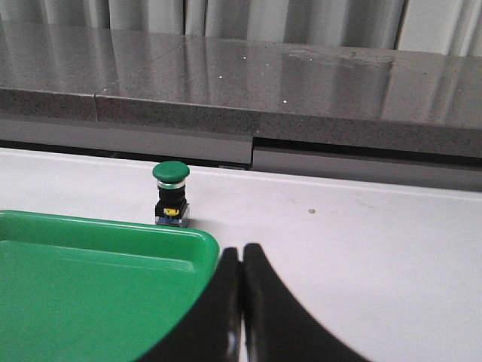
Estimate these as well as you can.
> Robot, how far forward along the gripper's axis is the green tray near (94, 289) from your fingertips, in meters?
~0.177 meters
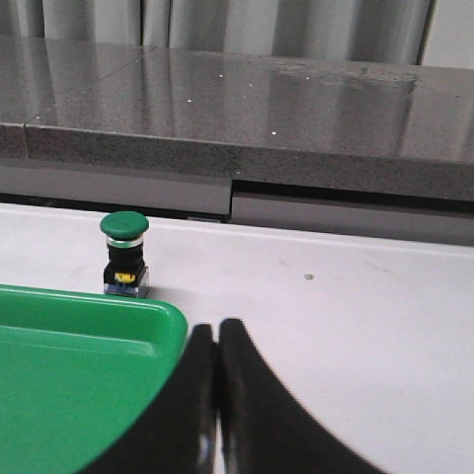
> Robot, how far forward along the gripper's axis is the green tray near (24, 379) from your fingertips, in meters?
~0.177 meters
